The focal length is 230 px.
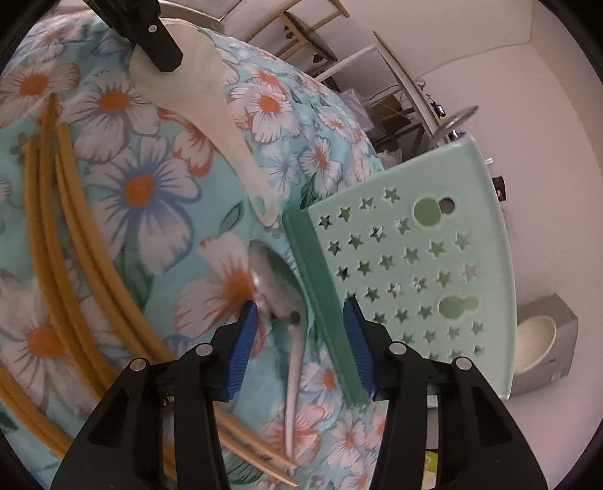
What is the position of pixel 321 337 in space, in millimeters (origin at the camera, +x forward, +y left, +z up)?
(155, -16, -63)

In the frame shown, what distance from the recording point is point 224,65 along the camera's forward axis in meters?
0.131

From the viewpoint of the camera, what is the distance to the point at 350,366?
0.167 meters

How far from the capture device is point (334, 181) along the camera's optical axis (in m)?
0.222

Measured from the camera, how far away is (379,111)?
5.020 ft

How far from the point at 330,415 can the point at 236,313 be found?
0.368ft

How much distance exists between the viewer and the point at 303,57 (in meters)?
1.382

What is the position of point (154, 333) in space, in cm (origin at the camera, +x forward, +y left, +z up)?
(7.6, 5.8, -3.4)

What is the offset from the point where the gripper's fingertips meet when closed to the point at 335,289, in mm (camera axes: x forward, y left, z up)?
(45, -27, 6)

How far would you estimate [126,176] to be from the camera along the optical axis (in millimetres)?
79

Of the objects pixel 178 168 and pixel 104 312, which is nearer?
pixel 104 312

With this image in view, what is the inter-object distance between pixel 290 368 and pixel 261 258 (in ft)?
0.219

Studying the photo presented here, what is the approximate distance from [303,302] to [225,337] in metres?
0.067

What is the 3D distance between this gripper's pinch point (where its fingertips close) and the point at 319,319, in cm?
3.6

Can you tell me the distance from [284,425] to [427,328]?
0.374 ft

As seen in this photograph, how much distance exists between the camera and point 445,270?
0.411 ft

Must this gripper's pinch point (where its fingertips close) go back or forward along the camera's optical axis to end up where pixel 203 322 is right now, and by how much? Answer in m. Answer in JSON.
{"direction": "back", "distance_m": 0.034}

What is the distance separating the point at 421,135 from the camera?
1601 mm

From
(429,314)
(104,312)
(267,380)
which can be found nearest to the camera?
(104,312)

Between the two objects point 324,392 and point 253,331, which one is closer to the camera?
point 253,331

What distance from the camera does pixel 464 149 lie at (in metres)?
0.101

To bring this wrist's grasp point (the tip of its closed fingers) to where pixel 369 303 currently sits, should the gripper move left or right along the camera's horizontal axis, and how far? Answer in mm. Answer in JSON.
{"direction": "right", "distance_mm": 51}

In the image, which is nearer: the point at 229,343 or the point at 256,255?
the point at 229,343

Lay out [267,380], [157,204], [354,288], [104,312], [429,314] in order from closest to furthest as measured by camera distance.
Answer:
[104,312] → [157,204] → [267,380] → [429,314] → [354,288]

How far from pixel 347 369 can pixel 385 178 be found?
0.145 meters

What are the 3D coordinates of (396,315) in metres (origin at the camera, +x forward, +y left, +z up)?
(0.151, -0.070, -0.047)
